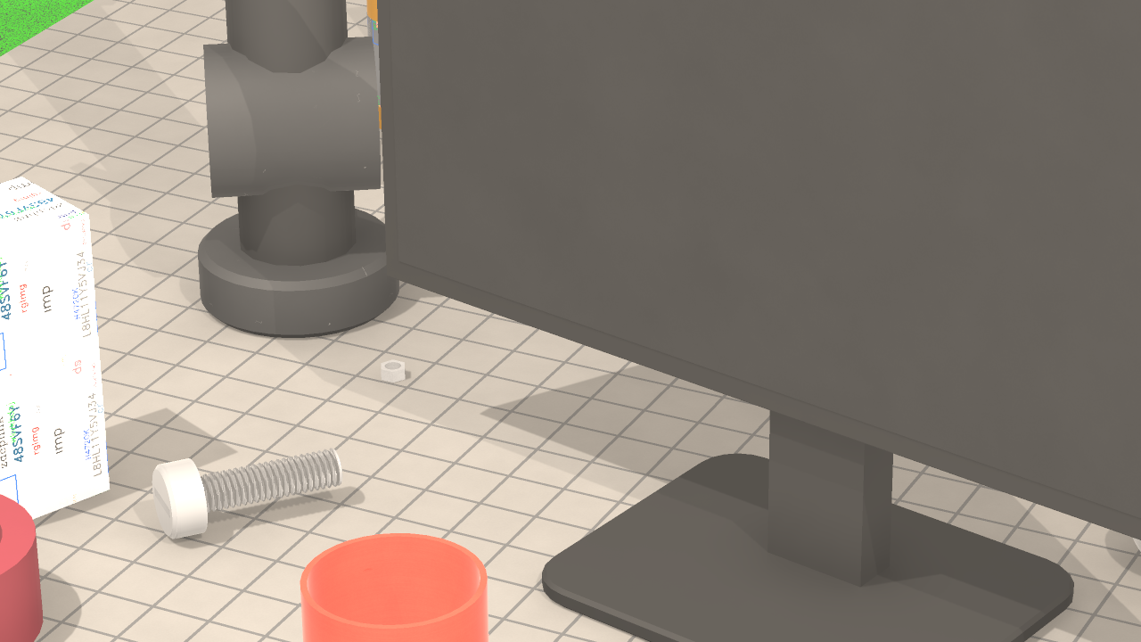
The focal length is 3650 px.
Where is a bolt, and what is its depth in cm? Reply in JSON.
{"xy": [234, 487], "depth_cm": 182.8}
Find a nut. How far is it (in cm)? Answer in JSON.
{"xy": [392, 371], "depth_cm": 197.4}
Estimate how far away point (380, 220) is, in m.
2.080
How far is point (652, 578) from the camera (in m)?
1.769
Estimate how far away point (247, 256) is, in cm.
204.0
